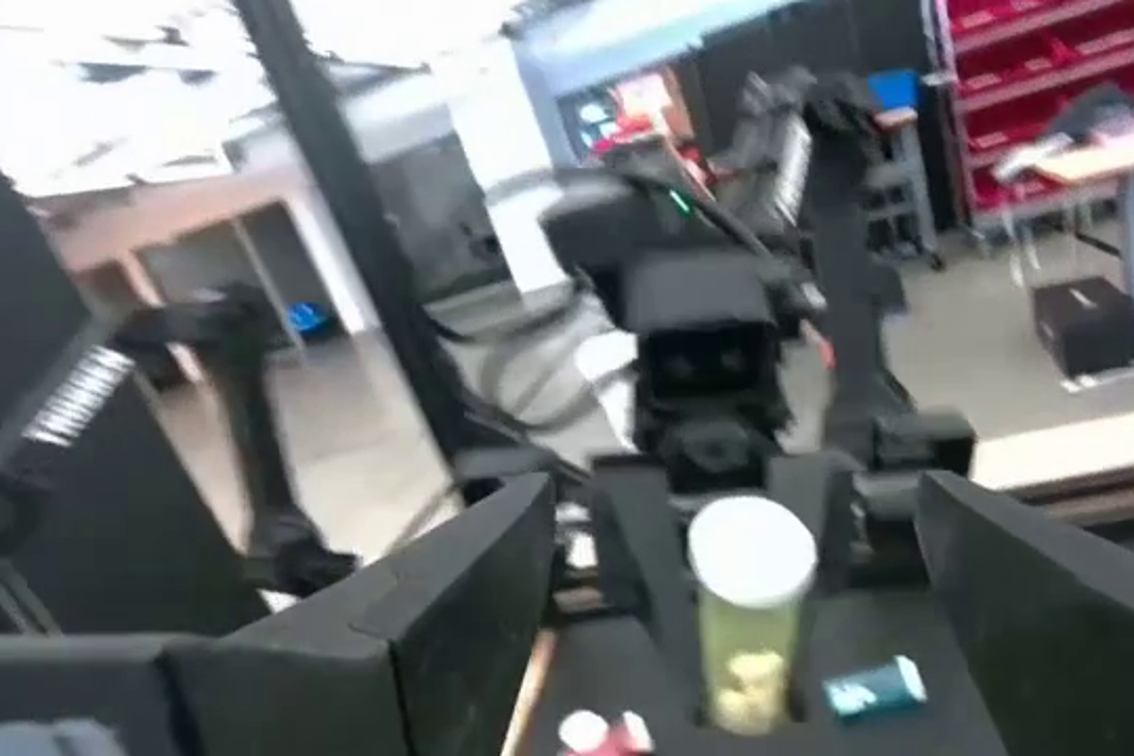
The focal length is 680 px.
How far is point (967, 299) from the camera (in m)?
3.540
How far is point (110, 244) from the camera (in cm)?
427.6
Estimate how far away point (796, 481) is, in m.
0.223
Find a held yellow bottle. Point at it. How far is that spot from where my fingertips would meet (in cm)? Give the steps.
Where the fingertips would meet: pixel (734, 498), depth ≈ 10.9 cm
Held yellow bottle: pixel (750, 610), depth ≈ 15.2 cm
Forward = object depth − fingertip depth = 15.2 − 10.9 = 4.3 cm
Right of the fingertips ≈ 0.8 cm
Down from the fingertips ≈ 3.2 cm
Straight-line distance = √(forward² + right² + down²) = √(4.3² + 0.8² + 3.2²) = 5.4 cm
